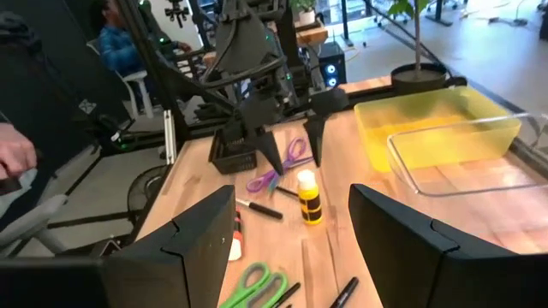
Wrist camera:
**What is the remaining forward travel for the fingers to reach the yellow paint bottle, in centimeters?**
About 28.5 centimeters

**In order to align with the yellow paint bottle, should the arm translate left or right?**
Right

